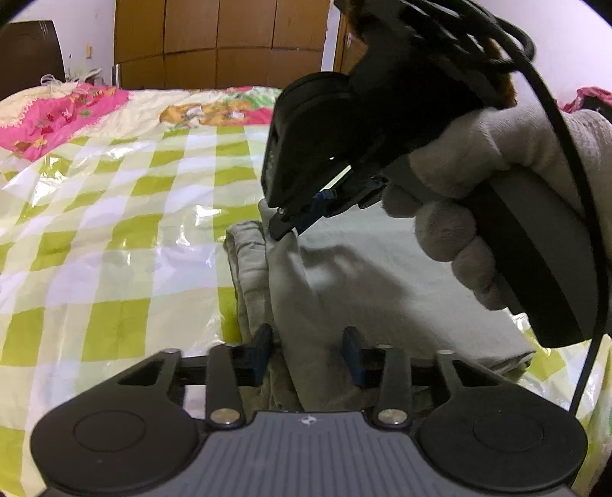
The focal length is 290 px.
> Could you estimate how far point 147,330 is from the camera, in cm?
Seen from the camera, point 147,330 lies at a depth of 18.1 centimeters.
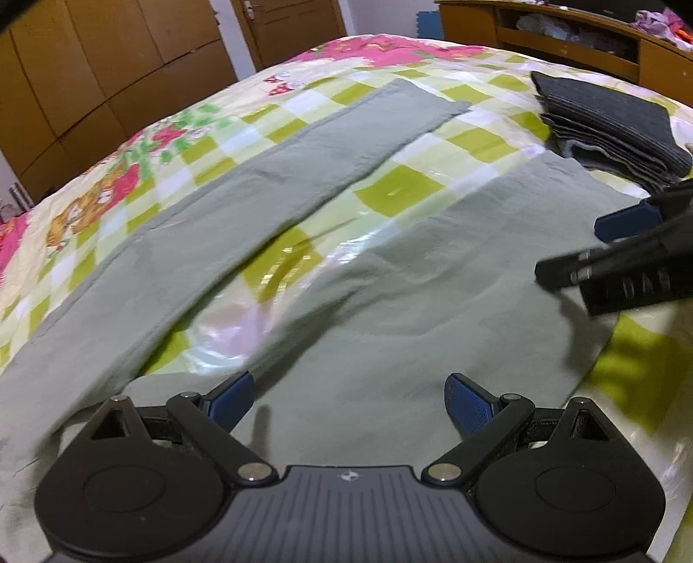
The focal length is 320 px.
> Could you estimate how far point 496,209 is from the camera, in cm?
Seen from the camera, point 496,209 lies at a depth of 22.2 centimeters.
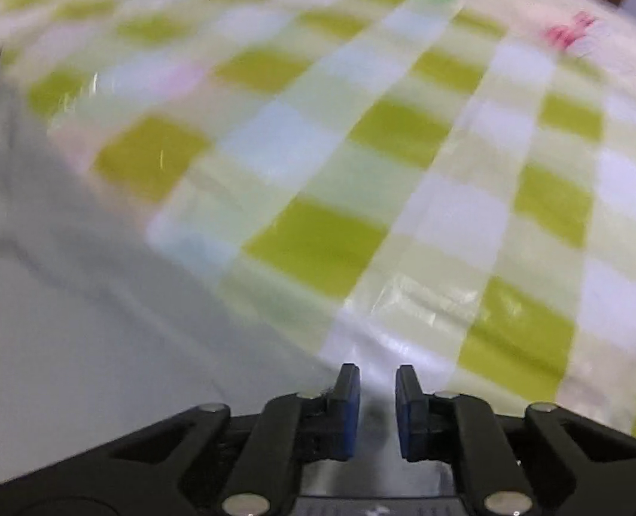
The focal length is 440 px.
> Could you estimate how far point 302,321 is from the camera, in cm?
Seen from the camera, point 302,321 lies at a depth of 20.2 centimeters.
